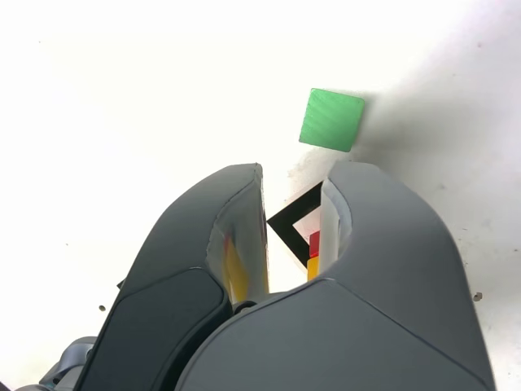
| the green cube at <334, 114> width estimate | 40 millimetres |
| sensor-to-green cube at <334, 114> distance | 236 millimetres |
